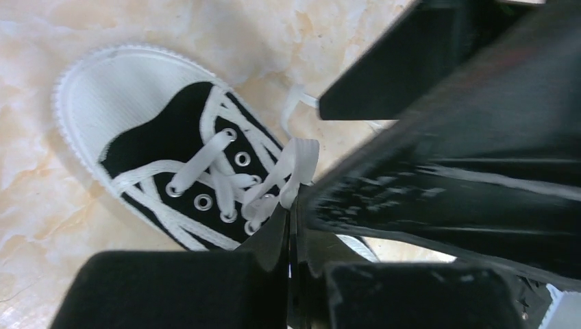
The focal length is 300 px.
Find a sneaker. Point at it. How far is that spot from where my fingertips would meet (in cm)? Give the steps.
Where the fingertips would meet: pixel (295, 203), depth ≈ 14.9 cm
Sneaker: pixel (174, 144), depth ≈ 15.9 cm
Ahead = object depth − fingertip depth = 15.9 − 14.9 = 1.0 cm
Right of the fingertips ≈ -6.5 cm
Down from the fingertips ≈ -3.0 cm
Total distance = √(ahead² + right² + down²) = √(1.0² + (-6.5)² + (-3.0)²) = 7.2 cm
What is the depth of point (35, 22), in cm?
17.1
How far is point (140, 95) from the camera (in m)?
0.155
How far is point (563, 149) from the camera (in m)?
0.062
